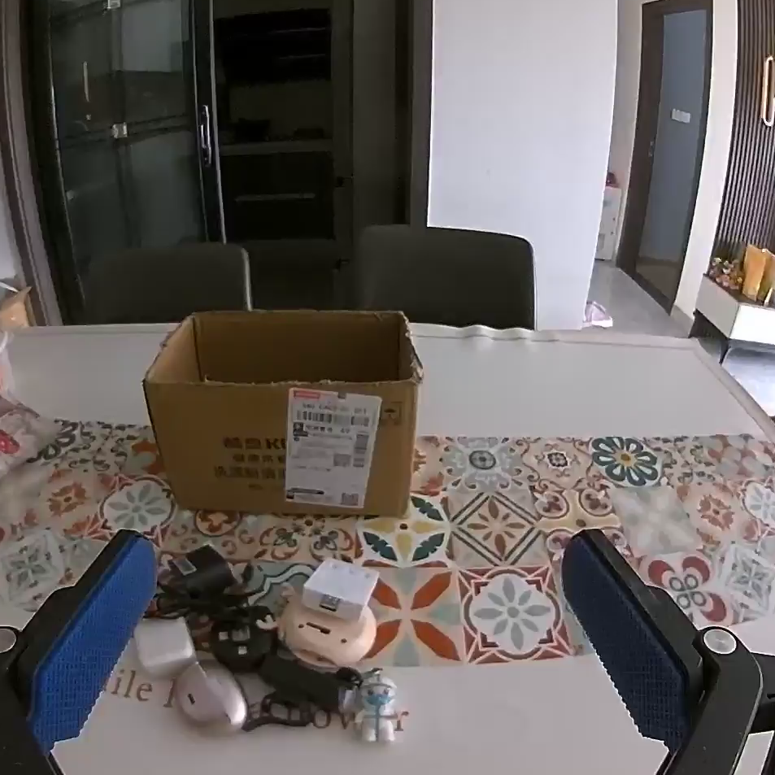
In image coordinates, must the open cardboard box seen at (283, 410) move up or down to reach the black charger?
Down.
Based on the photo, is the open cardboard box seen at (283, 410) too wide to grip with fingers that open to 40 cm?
No.
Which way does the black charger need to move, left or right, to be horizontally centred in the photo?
Right.
